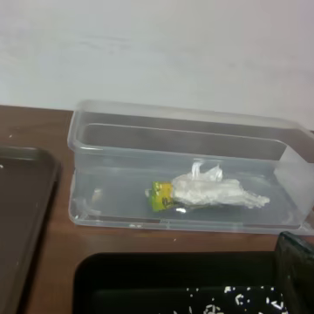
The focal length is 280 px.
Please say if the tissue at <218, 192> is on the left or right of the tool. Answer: right
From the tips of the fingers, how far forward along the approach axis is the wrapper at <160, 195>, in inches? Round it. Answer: 8
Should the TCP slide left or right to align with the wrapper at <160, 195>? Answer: right
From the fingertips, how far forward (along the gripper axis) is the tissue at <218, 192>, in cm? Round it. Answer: 21
